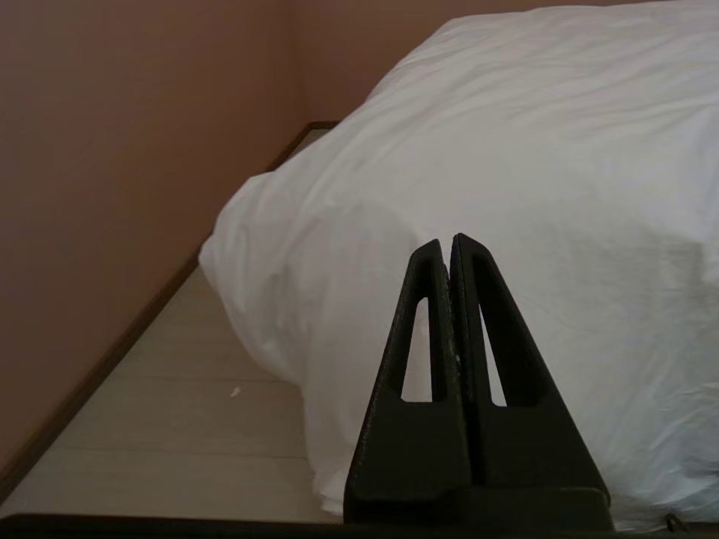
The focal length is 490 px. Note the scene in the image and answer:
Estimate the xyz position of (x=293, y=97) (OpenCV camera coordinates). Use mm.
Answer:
(-333, -888, 2570)

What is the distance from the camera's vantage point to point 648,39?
3.228 ft

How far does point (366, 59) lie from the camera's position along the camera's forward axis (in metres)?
2.66

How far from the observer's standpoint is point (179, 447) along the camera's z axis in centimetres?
96.7

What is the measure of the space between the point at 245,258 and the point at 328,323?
0.15m

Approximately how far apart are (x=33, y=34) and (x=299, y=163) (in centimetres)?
75.8

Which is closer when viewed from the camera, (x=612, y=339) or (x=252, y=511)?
(x=612, y=339)

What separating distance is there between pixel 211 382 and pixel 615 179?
3.080ft

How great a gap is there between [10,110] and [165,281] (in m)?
0.59

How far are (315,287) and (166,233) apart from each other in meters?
1.05

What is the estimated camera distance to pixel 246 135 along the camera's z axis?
1998 mm

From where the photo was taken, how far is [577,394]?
0.45m

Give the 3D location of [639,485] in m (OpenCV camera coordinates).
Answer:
(0.284, 0.219, 0.463)

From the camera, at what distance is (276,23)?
235.8cm

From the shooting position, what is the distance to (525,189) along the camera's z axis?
0.47 m

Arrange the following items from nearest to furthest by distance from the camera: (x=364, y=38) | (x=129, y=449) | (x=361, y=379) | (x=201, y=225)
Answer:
(x=361, y=379) < (x=129, y=449) < (x=201, y=225) < (x=364, y=38)

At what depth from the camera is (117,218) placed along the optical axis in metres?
1.25

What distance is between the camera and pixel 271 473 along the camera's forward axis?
88.5 cm

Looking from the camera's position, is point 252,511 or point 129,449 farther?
point 129,449

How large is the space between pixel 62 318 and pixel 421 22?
7.230ft

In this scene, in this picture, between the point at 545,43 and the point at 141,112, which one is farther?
the point at 141,112

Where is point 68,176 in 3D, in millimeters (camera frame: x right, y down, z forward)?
(-614, -198, 1096)

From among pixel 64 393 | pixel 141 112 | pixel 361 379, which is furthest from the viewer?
pixel 141 112
